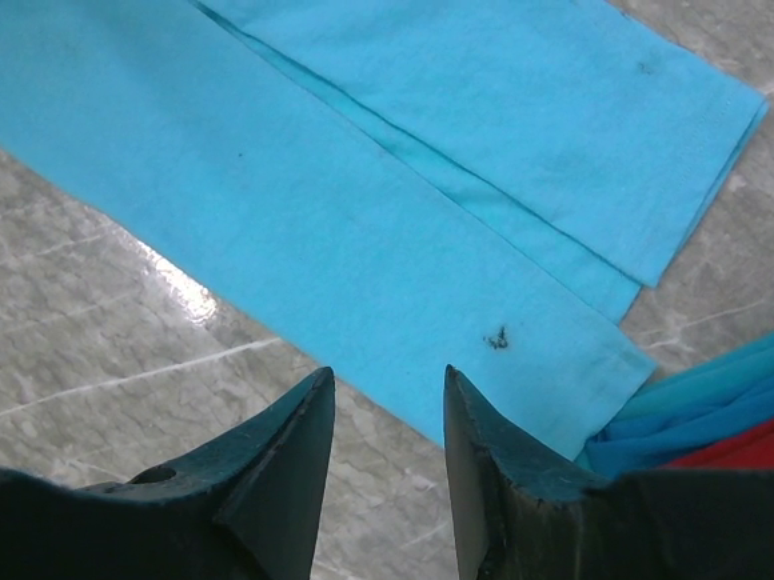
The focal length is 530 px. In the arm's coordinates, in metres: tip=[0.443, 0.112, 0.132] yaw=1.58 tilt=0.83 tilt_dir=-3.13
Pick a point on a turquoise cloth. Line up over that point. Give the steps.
Turquoise cloth: pixel (725, 396)
Going straight down, the gripper lands at: (400, 343)
Error right in the picture ≈ 0.153 m
Error up in the picture ≈ -0.023 m
Picture right, in the arm's axes = (cos(yaw), sin(yaw)) = (cos(1.58), sin(1.58)) = (-0.009, 1.000)
Picture up, in the arm's axes = (-sin(yaw), cos(yaw)) = (-1.000, -0.009)
Move = error right × picture right + error up × picture up = 0.153 × (-0.009, 1.000) + (-0.023) × (-1.000, -0.009) = (0.022, 0.153) m
New position = tip + move = (0.443, 0.112) + (0.022, 0.153) = (0.465, 0.265) m
Distance to move = √(0.022² + 0.153²) = 0.155 m
Already lined up (within 0.02 m)? 0.155 ≥ 0.02, so no
